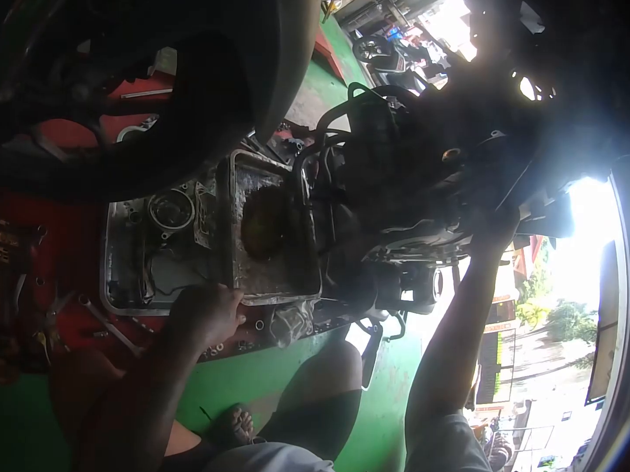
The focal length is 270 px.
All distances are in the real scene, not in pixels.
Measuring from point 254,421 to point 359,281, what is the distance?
581 millimetres

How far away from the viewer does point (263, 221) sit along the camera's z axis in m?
0.719

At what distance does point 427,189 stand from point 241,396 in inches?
29.37

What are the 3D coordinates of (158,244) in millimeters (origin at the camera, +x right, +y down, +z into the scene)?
(-305, 18, 462)

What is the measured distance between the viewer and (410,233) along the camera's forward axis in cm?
41.7

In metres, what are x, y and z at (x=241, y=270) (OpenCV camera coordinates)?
(-0.173, 0.083, 0.612)

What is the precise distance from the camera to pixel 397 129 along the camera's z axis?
1.401ft

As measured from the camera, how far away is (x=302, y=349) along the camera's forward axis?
933 mm

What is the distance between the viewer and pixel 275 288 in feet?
2.241

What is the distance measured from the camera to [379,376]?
131.9 centimetres

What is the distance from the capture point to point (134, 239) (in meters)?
0.414

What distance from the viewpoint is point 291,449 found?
0.321 metres

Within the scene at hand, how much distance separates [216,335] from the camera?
29.1 cm

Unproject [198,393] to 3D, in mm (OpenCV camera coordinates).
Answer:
(-287, 422, 566)
